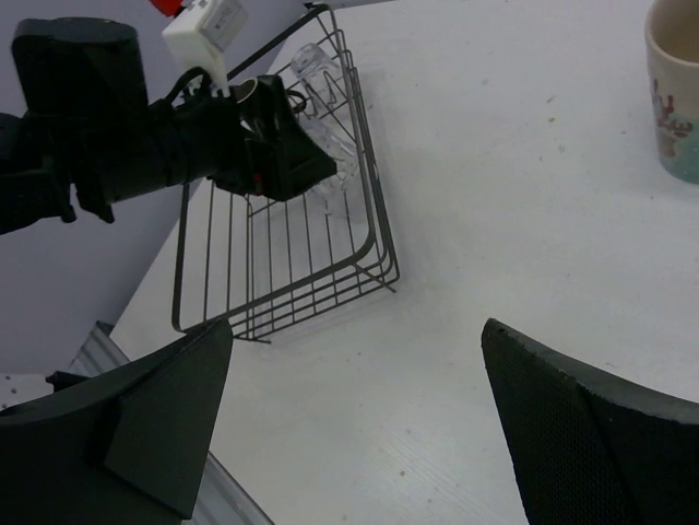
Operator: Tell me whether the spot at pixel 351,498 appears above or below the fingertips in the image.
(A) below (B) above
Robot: (A)
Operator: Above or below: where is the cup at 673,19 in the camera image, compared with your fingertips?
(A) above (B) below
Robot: (A)
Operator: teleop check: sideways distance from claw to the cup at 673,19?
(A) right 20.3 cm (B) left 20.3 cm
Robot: (A)
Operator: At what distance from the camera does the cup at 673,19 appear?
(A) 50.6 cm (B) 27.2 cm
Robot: (B)
